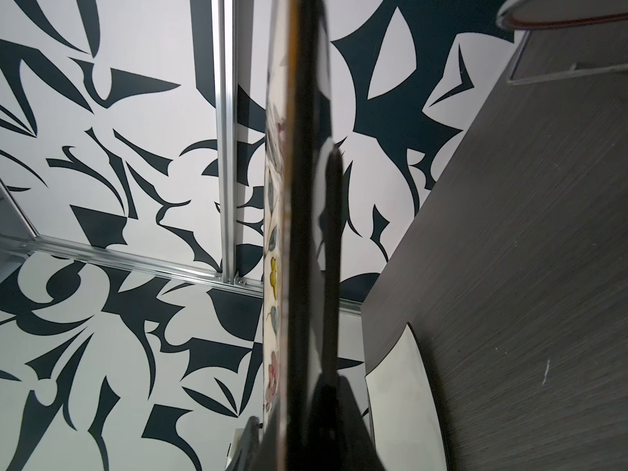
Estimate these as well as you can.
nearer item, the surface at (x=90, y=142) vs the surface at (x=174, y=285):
The surface at (x=90, y=142).
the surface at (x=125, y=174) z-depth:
58.4 cm.
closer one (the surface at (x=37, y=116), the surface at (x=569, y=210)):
The surface at (x=569, y=210).
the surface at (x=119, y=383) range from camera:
57.0 cm.
